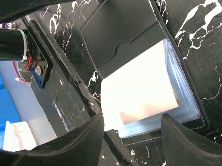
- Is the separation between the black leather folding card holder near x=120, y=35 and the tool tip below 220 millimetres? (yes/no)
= yes
